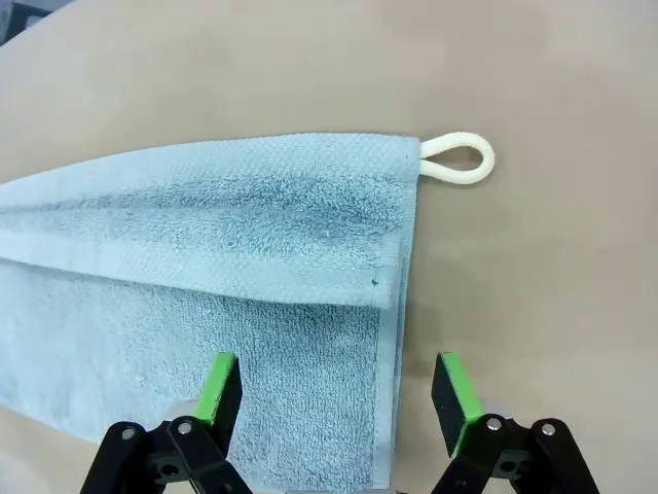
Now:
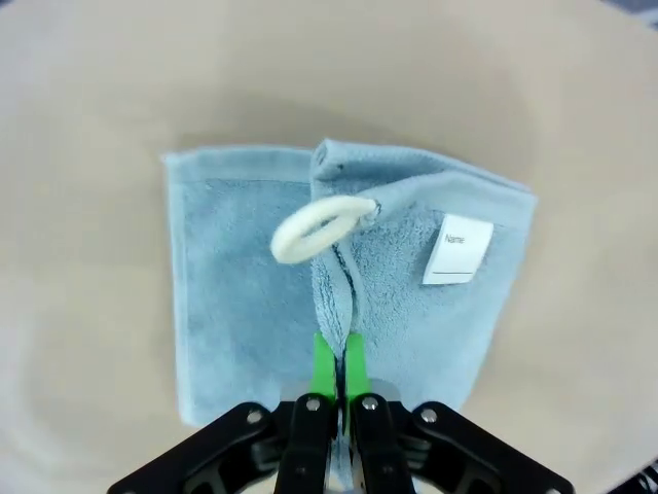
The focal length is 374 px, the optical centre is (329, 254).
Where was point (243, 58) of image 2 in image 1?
[53, 108]
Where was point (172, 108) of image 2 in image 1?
[19, 153]
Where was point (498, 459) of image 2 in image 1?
on the gripper
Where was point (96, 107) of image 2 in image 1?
out of view
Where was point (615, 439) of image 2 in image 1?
out of view
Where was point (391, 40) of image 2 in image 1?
[148, 64]
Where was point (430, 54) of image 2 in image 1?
[183, 66]
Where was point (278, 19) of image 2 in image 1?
[75, 69]
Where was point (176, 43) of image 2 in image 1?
[26, 101]
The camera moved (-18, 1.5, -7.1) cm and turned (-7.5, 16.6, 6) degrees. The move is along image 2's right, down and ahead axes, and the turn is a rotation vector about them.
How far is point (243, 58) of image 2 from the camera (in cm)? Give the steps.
Match in image 1: (53, 108)
Lens distortion: too large to triangulate
Estimated depth ≈ 17.7 cm
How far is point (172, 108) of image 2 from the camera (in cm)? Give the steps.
Match in image 1: (19, 153)
Lens distortion: too large to triangulate
Estimated depth ≈ 17.9 cm
